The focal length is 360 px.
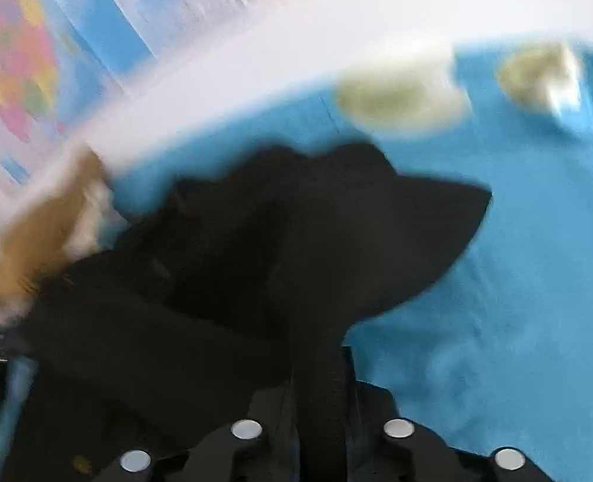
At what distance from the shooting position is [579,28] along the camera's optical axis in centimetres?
19.0

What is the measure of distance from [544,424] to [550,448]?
0.01m

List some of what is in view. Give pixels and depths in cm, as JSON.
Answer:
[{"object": "blue cloth", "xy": [541, 314], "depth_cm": 12.8}]

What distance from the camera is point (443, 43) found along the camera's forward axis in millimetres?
262

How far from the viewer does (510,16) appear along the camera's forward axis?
0.709 feet

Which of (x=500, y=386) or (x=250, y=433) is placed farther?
(x=500, y=386)

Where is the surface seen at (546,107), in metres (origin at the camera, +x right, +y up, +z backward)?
(0.180, 0.103, -0.207)

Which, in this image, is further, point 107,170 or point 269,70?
point 107,170

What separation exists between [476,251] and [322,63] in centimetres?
24.5

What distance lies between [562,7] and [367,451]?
32.9 centimetres

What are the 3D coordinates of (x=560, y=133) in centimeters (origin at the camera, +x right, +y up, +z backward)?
(17.2, 7.5, -18.6)

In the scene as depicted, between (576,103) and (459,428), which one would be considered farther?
(576,103)

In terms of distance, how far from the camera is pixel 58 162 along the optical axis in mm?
578

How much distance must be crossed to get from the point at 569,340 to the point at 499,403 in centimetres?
4.0

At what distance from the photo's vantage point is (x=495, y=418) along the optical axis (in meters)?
0.11

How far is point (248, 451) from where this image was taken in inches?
2.71

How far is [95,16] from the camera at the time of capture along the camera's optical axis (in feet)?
1.08

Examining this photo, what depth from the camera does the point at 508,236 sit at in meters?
0.16
